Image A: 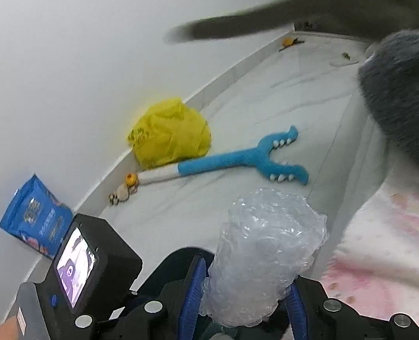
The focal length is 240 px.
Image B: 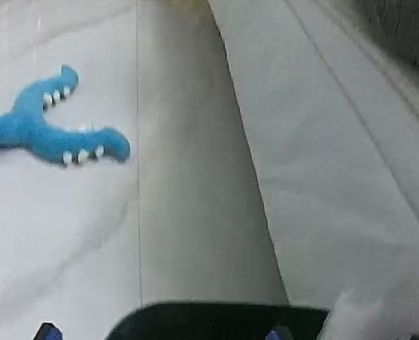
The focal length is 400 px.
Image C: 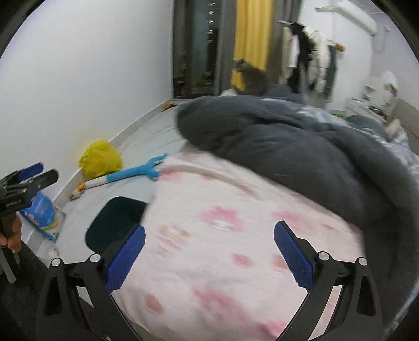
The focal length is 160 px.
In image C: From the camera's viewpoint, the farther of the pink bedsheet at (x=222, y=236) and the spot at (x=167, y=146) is the spot at (x=167, y=146).
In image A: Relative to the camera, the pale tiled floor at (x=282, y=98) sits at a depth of 111 centimeters.
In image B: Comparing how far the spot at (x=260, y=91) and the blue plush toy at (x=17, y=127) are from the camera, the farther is the blue plush toy at (x=17, y=127).
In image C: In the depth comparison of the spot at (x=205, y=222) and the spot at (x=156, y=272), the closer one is the spot at (x=156, y=272).
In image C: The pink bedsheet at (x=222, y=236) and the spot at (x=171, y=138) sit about 129 centimeters from each other.
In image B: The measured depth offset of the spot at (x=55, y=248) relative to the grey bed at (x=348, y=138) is 19 centimeters.
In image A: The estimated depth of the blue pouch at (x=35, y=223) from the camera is 62 centimeters.
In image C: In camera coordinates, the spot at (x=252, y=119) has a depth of 36 centimeters.
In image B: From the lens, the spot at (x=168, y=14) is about 118 centimeters away.
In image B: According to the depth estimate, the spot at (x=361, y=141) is 35 centimeters from the camera.
